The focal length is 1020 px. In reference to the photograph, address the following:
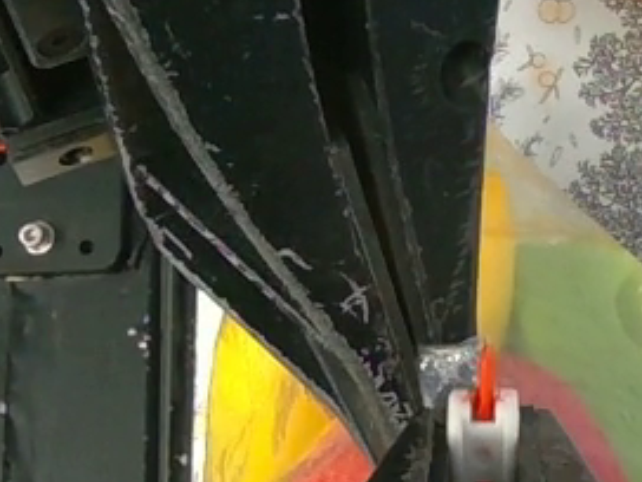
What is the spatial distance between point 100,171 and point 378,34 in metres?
0.34

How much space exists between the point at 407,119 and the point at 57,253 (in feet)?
1.11

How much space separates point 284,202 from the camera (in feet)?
0.45

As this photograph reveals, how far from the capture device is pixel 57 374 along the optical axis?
446mm

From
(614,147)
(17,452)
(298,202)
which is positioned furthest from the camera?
(17,452)

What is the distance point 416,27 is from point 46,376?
0.35 m

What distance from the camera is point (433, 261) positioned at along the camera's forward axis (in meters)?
0.15

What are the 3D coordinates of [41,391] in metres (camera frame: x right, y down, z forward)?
(-0.114, 0.063, 0.445)

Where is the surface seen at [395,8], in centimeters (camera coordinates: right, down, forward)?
(0.9, -2.8, 12.6)

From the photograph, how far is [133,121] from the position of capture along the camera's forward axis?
0.16m

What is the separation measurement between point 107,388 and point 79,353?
0.064 feet

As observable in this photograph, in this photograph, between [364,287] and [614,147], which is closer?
[364,287]

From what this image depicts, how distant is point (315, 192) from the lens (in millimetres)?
137

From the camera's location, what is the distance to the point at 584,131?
1.349 ft

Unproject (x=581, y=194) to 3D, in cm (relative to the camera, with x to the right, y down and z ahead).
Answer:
(10.6, -1.9, 40.6)

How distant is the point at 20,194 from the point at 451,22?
14.10 inches

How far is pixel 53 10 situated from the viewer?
136 mm

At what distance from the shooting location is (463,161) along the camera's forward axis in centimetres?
14.2

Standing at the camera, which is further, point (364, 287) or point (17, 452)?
point (17, 452)

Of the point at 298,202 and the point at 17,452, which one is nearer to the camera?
the point at 298,202

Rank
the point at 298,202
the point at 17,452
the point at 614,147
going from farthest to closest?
the point at 17,452 > the point at 614,147 > the point at 298,202

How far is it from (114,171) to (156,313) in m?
0.06

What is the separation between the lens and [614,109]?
16.12 inches
